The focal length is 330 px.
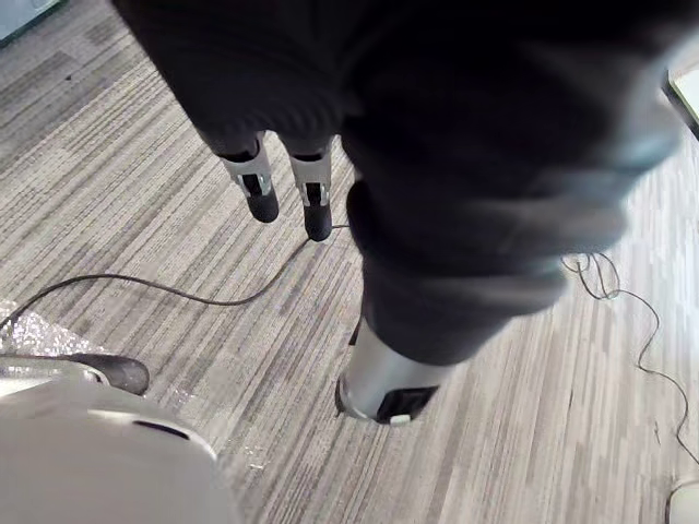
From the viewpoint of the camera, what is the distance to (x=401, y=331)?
0.084m

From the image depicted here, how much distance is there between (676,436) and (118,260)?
1.926m

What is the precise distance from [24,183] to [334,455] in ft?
2.309

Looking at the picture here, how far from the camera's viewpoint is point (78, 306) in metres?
0.509

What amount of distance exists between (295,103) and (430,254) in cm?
4.0

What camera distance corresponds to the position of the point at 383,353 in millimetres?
93

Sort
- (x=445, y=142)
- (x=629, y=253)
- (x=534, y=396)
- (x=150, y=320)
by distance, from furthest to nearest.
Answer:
1. (x=629, y=253)
2. (x=534, y=396)
3. (x=150, y=320)
4. (x=445, y=142)

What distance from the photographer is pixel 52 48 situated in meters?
0.564

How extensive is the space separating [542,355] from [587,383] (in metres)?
0.232

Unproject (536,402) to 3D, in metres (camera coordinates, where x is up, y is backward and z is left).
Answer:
(-0.373, -0.955, -0.519)

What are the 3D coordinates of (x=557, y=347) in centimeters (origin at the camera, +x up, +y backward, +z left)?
(-23.4, -104.7, -63.5)

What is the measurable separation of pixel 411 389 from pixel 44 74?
810mm

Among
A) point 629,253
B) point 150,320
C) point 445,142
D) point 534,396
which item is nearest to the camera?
point 445,142

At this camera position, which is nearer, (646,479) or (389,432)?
(389,432)

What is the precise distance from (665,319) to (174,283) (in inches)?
73.70

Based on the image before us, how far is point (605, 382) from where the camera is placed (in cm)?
112.5

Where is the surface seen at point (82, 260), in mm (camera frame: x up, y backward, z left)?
(23, -522, 444)

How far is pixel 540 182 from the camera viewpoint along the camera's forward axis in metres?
0.051

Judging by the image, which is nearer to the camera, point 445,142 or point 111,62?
point 445,142

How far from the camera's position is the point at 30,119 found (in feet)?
1.722

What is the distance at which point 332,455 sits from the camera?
0.636m

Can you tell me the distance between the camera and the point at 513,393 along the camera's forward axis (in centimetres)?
91.9

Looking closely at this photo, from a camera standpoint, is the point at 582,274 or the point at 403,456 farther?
the point at 582,274
